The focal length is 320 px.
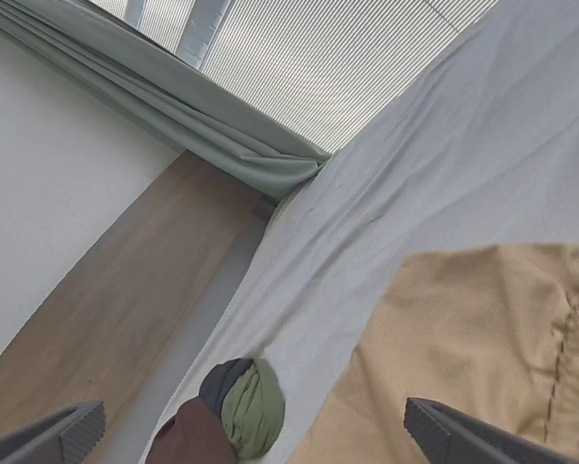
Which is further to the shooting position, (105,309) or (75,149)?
(75,149)

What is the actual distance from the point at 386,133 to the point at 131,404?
102.8cm

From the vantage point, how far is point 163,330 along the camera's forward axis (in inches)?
37.11

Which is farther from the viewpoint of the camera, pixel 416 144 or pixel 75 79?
pixel 75 79

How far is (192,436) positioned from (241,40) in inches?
46.49

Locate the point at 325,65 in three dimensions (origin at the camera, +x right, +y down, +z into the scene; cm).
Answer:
(13.1, -56.2, 104.0)

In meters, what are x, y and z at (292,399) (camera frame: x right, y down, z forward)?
(0.008, 0.220, 0.399)

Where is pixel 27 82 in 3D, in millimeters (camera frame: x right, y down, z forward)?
(-1184, -703, 1128)

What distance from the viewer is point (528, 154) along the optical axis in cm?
30.8

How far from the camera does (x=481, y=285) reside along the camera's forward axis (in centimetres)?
21.8

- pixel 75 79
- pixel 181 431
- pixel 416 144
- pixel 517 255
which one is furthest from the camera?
pixel 75 79

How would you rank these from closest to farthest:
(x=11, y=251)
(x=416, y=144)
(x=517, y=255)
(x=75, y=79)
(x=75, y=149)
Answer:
(x=517, y=255), (x=416, y=144), (x=11, y=251), (x=75, y=149), (x=75, y=79)

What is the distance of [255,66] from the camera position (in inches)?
43.50

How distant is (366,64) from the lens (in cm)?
100.2

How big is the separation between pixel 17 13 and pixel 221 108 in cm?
114.4

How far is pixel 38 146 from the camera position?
3.392ft

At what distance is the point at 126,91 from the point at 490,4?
52.22 inches

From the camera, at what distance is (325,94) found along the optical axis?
3.633ft

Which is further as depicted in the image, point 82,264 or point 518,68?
point 82,264

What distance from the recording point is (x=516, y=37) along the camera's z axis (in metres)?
0.478

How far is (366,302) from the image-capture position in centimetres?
41.1

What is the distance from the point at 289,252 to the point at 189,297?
0.430 m

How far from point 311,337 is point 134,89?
1.185 meters
